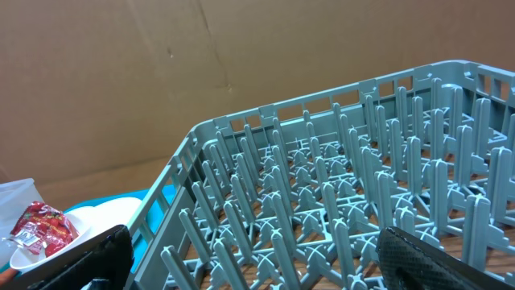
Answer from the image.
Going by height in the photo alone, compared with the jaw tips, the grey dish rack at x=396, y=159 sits higher.
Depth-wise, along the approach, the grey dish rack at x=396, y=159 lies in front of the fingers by 9.7 in.
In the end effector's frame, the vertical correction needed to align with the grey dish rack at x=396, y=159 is 3.8 in down.
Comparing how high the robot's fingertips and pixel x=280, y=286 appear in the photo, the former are higher.
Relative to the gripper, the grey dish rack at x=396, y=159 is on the right.
